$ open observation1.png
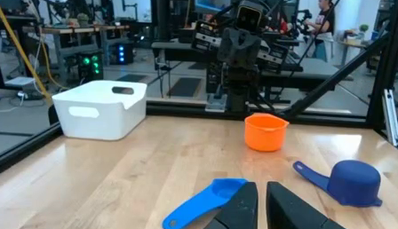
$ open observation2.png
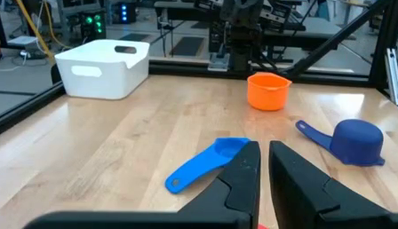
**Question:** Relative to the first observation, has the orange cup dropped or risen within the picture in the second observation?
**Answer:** Risen.

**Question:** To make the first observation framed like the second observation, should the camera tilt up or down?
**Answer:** Down.

